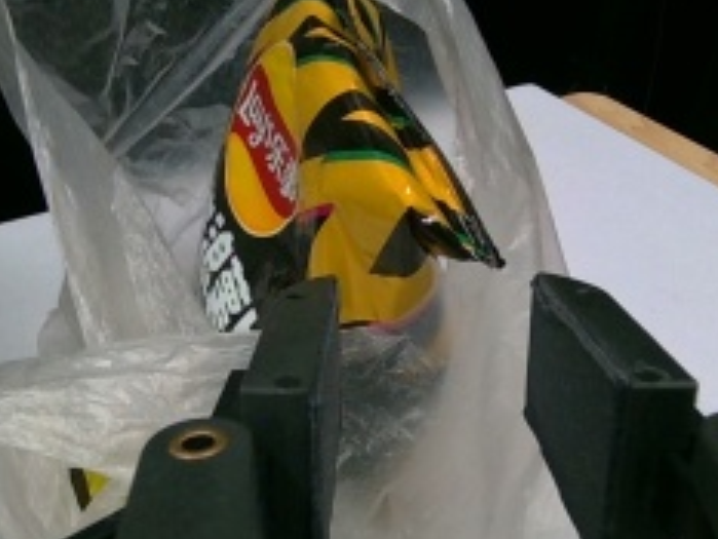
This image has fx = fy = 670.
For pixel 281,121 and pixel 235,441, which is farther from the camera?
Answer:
Pixel 281,121.
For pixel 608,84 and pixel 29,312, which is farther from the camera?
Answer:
Pixel 608,84.
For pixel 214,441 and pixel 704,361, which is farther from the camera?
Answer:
Pixel 704,361.
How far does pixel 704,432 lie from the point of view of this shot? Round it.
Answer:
~0.07 m.
